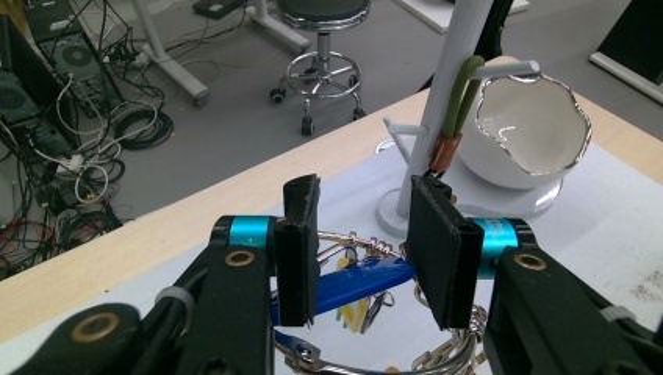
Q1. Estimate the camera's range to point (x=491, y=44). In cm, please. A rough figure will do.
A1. 124

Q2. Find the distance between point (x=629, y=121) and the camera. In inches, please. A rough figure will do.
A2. 58

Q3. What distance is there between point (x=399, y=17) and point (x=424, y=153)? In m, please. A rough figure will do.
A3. 1.98

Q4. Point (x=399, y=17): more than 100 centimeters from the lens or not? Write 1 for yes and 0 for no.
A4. 1

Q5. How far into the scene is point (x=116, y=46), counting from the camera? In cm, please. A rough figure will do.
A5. 161

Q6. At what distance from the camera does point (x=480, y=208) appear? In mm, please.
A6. 376

